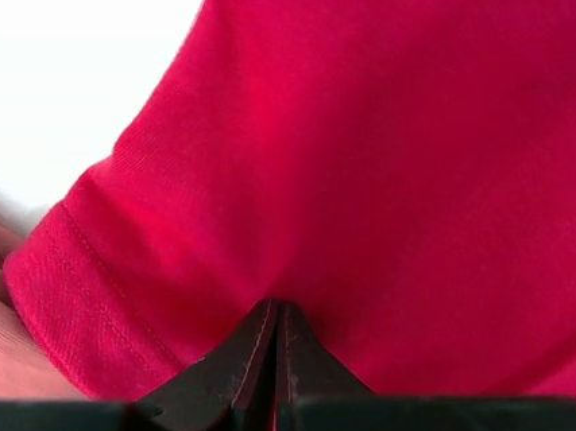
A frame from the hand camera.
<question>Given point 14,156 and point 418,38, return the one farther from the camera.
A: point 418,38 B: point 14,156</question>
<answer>B</answer>
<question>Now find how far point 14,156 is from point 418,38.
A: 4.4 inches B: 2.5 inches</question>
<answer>A</answer>
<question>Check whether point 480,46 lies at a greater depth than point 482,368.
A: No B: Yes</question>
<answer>A</answer>
